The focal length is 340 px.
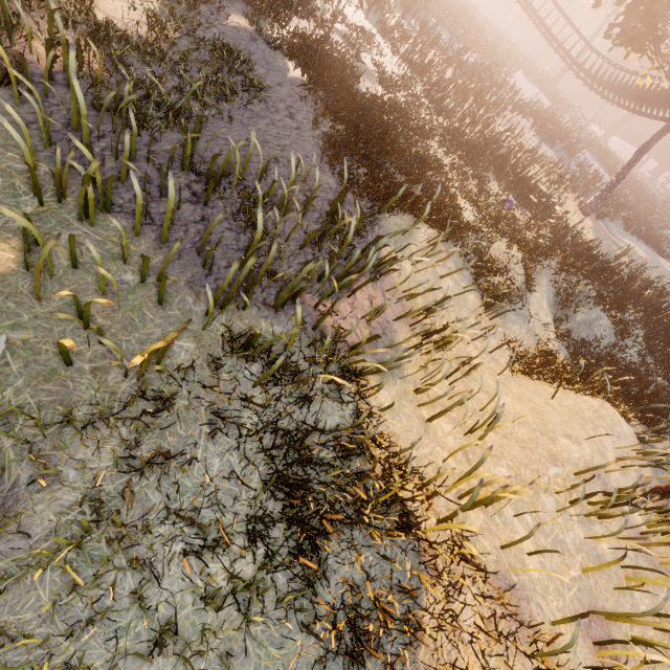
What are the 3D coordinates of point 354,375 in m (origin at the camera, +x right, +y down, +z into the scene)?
(0.33, 0.68, 5.62)

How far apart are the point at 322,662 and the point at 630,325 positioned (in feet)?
56.0

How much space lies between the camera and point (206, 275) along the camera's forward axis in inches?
197

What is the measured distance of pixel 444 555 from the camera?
4.58m

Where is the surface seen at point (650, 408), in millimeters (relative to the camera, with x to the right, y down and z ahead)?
(11395, 2664, 12094)

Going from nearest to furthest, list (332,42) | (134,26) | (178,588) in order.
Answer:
(178,588)
(134,26)
(332,42)

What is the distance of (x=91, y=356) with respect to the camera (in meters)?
3.68

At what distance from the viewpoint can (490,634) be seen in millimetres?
4168

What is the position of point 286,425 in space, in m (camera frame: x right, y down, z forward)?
(-0.66, 1.23, 4.56)

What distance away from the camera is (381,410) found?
5.49 metres

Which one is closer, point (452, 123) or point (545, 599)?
point (545, 599)

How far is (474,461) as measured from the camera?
643 centimetres

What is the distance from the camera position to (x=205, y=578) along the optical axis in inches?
129

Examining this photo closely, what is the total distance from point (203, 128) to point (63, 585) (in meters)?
7.49

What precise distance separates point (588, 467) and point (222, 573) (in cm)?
787

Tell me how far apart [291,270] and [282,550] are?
13.9 feet

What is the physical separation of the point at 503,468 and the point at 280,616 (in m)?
4.85

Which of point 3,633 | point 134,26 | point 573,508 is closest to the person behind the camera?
point 3,633

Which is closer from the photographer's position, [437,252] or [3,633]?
[3,633]

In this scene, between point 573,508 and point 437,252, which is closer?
point 573,508

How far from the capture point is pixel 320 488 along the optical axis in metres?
4.16

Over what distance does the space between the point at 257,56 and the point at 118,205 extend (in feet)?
26.0

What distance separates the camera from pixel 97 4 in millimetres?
7078
